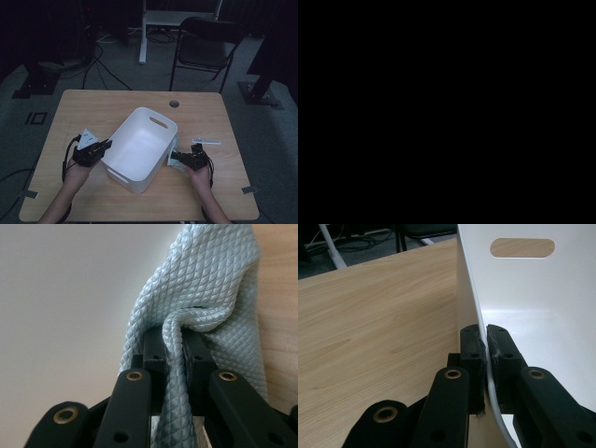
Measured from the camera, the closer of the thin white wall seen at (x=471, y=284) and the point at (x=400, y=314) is the thin white wall seen at (x=471, y=284).
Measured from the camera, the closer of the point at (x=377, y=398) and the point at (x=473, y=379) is the point at (x=473, y=379).
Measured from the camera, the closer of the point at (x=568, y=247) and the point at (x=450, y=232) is the point at (x=568, y=247).
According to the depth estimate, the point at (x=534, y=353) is 10 in from the camera.
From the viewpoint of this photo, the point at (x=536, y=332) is 11 in away.
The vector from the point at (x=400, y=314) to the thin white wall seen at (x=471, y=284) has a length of 8 in.
